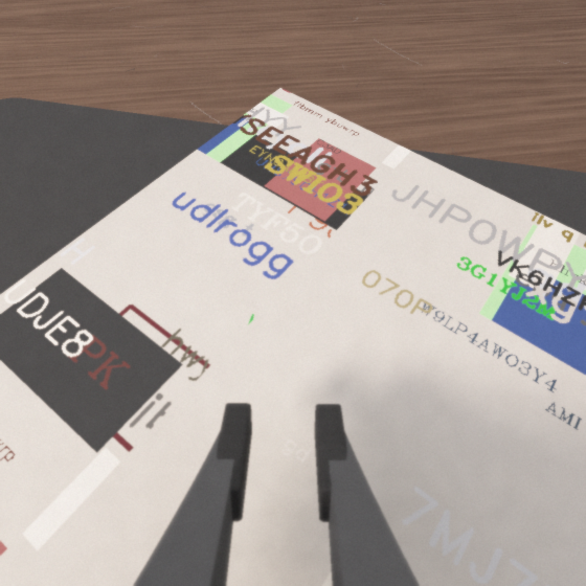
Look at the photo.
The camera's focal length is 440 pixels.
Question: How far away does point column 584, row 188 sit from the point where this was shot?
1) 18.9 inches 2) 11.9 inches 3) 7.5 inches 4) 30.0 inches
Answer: 3)

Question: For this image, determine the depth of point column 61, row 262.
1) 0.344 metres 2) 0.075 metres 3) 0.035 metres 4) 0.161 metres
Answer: 4)

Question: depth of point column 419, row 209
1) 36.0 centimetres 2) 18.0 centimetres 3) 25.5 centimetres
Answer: 2)

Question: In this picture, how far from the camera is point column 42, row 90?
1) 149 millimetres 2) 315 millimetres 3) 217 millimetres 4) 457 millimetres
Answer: 3)

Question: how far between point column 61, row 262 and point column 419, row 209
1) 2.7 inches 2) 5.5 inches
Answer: 2)

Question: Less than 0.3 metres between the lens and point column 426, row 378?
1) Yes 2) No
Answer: 1)

